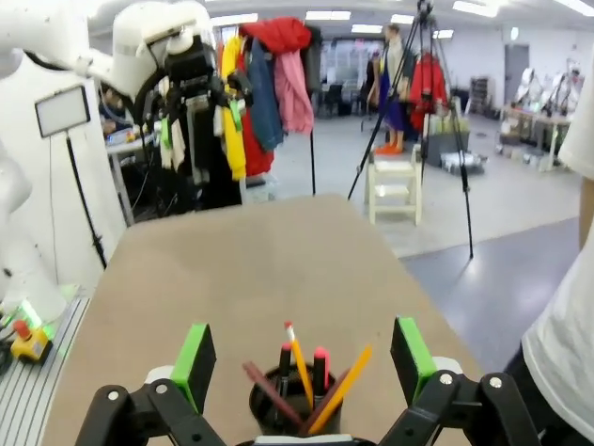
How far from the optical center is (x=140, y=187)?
10.617ft

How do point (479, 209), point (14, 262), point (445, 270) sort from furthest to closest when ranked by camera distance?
point (479, 209) > point (445, 270) > point (14, 262)

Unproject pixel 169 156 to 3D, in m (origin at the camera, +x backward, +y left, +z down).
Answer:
(-1.785, 0.704, -0.369)

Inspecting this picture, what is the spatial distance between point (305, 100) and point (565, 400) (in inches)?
72.39

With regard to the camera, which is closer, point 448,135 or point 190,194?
point 190,194

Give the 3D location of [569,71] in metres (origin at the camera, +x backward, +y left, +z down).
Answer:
(-4.425, -5.038, -2.863)

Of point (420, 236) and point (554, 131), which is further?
point (554, 131)

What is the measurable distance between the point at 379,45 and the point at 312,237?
5601 millimetres

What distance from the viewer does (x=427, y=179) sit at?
3643mm

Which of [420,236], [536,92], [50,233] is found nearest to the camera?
[50,233]

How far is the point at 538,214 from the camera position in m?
2.716

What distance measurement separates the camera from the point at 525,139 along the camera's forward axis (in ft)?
14.898

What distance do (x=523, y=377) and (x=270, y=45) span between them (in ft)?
6.055

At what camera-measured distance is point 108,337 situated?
48.8 centimetres

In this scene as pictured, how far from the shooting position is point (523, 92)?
4.684 m

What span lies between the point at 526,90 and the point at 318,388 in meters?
6.369

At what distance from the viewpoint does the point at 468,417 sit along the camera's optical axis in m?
0.097

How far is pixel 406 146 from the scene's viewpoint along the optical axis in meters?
4.329

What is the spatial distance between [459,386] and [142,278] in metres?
0.651

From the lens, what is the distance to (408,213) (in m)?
2.909

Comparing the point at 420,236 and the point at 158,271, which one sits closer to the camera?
the point at 158,271

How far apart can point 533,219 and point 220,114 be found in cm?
280.6

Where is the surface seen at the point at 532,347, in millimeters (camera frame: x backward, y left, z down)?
(-480, -422, 220)
